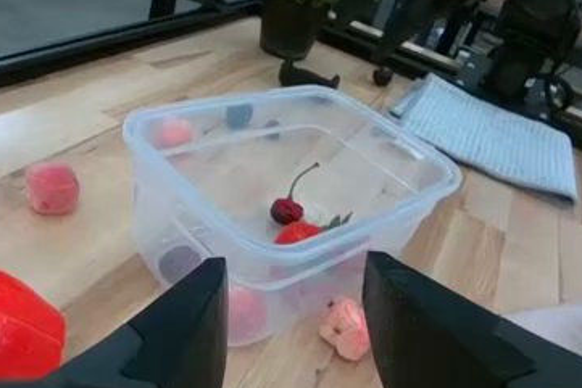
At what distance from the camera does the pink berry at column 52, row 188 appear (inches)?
Estimated at 11.9 inches.
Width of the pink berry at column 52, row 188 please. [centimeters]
Probably around 3.1 centimeters.
